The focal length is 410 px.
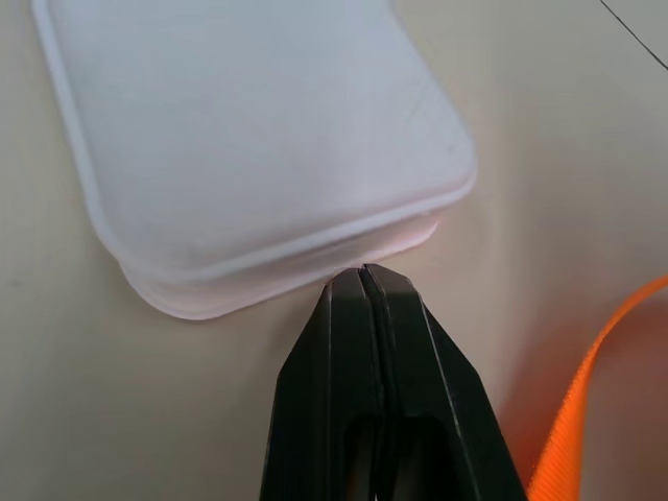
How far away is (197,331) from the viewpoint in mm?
91

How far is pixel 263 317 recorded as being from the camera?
0.305ft

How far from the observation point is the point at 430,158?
96mm

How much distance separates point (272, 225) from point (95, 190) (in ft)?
0.115

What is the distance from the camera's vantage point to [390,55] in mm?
105

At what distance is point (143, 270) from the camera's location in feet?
0.242

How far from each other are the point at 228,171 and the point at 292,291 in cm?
3.1

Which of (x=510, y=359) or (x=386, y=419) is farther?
(x=510, y=359)

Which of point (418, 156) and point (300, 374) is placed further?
point (418, 156)

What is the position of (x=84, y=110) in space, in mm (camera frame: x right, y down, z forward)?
(-50, -29, 83)

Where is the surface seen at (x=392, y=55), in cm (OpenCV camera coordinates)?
(1.7, -5.0, 10.5)

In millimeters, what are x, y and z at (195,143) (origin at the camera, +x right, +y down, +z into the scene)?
(-27, -22, 84)

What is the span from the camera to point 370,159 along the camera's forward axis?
9.2cm

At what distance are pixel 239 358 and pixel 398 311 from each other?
1.60 inches

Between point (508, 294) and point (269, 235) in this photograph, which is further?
point (508, 294)

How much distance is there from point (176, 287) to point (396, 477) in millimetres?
48

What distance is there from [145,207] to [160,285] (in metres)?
0.015

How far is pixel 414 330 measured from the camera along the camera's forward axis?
2.62 inches

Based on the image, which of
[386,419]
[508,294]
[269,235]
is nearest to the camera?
[386,419]

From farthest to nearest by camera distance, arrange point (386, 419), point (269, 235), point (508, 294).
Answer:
1. point (508, 294)
2. point (269, 235)
3. point (386, 419)

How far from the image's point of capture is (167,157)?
0.082m

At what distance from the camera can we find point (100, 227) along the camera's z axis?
0.077m

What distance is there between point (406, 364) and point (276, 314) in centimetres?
4.0
